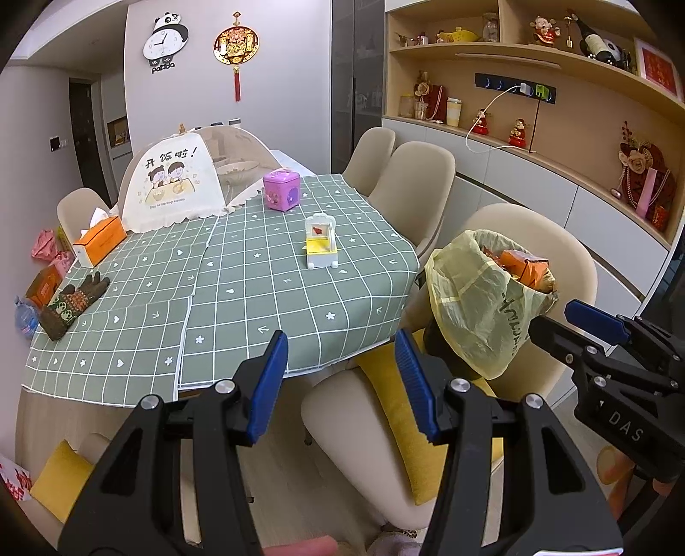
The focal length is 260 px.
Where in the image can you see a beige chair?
[569,264]

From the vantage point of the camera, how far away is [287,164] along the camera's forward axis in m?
1.080

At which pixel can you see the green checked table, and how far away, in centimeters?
(239, 307), 39.0 centimeters

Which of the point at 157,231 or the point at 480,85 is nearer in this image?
the point at 157,231

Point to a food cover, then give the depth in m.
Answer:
(180, 188), 0.629 m

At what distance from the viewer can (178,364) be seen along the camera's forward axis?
0.296 m

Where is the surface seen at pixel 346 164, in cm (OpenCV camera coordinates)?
(6.0, -92.3, 208.5)

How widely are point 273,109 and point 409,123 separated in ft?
4.188

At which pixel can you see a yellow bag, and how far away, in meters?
[479,299], 0.380 meters

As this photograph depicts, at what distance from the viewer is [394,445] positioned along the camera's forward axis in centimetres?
48.6

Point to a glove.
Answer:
(72, 302)

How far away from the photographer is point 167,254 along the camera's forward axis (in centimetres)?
50.6

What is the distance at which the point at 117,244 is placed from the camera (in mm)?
546

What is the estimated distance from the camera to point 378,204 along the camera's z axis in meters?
1.286

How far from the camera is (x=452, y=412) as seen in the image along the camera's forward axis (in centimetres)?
6.4

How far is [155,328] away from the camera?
34.0 cm

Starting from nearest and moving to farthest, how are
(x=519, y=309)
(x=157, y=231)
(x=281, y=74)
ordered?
1. (x=519, y=309)
2. (x=157, y=231)
3. (x=281, y=74)

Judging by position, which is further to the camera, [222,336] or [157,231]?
[157,231]

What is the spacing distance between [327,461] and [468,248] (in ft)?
2.931

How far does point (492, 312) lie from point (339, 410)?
41.7cm

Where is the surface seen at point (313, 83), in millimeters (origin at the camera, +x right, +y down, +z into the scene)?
(-231, -1674, 1864)

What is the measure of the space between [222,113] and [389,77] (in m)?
1.356
